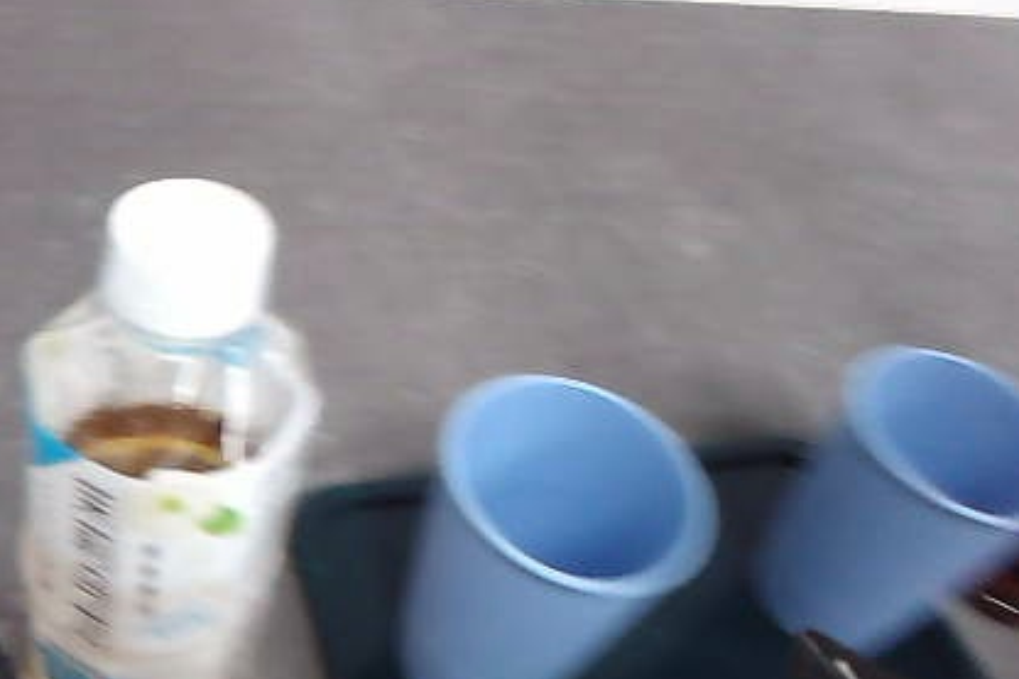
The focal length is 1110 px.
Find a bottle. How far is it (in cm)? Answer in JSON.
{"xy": [172, 395], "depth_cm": 23.3}
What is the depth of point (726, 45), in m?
0.812
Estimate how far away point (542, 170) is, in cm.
64.9
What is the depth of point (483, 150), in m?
0.649
